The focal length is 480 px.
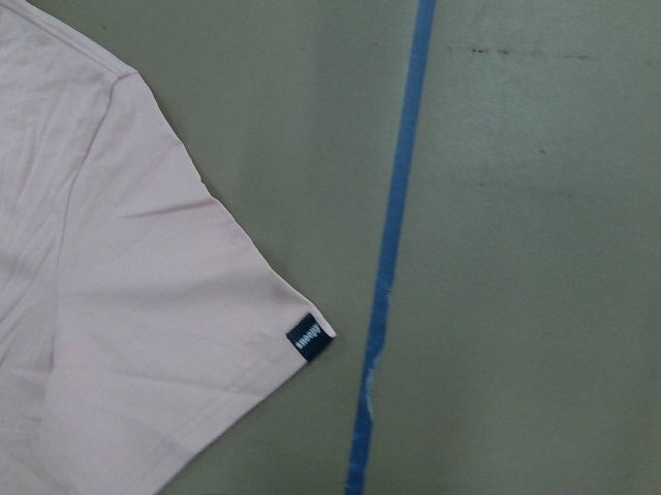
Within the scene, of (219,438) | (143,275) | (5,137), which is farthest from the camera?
(5,137)

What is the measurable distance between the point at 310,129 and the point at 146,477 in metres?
0.228

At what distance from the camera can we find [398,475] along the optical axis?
0.257 m

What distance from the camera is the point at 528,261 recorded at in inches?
10.33

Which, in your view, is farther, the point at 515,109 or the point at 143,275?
the point at 143,275

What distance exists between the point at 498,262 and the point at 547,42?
13.2 cm

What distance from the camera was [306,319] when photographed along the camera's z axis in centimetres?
27.6

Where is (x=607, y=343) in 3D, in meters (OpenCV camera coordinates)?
(0.145, 0.052, 0.251)

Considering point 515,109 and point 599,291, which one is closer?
point 599,291

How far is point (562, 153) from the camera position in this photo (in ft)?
0.878

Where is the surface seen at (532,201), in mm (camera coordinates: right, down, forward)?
(112, -25, 266)

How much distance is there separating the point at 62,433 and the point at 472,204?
276 millimetres

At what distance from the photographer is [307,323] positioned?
275 millimetres

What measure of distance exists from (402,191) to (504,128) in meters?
0.068

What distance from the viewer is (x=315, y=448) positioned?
0.871 ft

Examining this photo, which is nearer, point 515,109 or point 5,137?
point 515,109

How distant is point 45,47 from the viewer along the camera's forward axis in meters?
0.331

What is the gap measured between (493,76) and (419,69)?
4.3 cm

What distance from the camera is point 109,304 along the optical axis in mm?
296

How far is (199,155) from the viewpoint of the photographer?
0.302 meters

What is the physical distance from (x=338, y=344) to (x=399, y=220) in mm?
80

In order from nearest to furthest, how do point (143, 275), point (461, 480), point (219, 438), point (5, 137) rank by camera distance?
point (461, 480), point (219, 438), point (143, 275), point (5, 137)

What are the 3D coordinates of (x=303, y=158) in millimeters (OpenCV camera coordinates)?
(-17, -54, 291)
